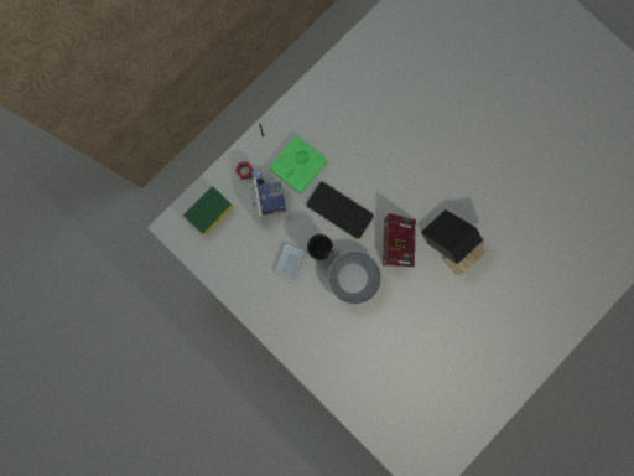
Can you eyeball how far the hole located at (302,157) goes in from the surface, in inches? 0.5
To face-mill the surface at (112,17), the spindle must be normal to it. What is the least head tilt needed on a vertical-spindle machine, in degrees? 90
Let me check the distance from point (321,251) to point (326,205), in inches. 4.4
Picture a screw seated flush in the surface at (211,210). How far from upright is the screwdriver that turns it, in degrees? 0
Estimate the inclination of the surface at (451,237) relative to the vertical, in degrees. 44
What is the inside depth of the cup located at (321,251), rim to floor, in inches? 3.2
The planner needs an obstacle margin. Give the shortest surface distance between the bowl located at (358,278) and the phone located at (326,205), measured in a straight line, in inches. 1.6
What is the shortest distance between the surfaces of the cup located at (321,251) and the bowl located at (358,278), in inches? 0.6
